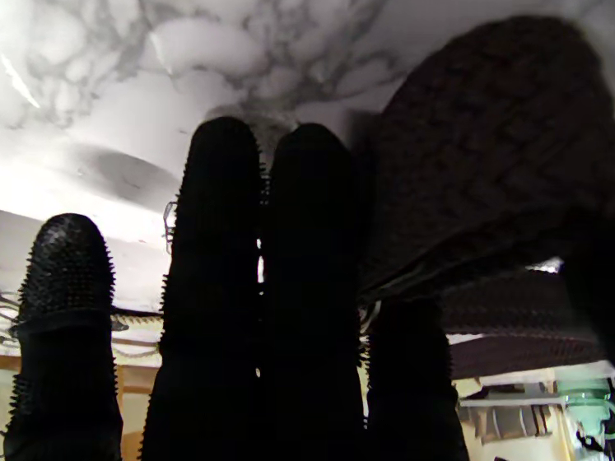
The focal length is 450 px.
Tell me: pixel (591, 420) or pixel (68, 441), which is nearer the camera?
Pixel (68, 441).
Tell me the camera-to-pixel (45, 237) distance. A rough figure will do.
98 millimeters.
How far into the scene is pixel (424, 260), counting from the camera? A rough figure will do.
85 millimeters.
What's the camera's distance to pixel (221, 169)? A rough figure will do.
89 millimeters.
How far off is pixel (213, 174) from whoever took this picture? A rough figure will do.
89 millimeters.
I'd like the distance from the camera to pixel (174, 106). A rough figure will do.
100 millimeters.
